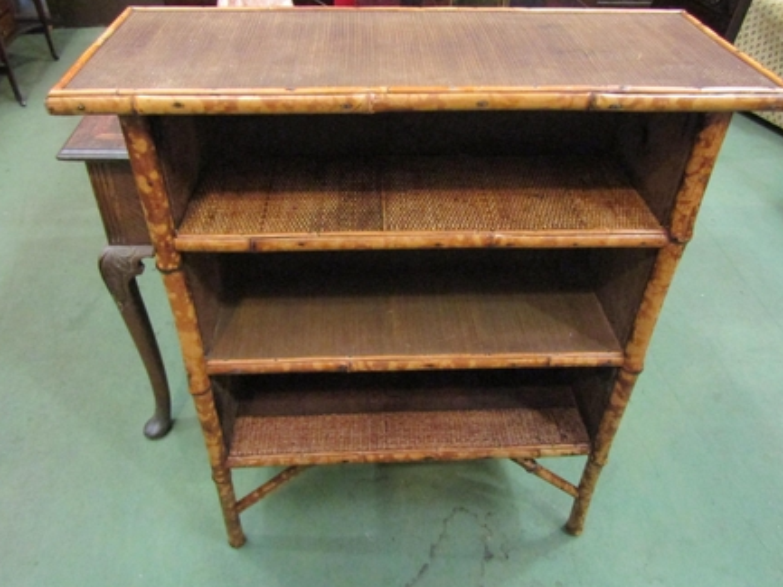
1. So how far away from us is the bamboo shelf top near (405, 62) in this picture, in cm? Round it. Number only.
113
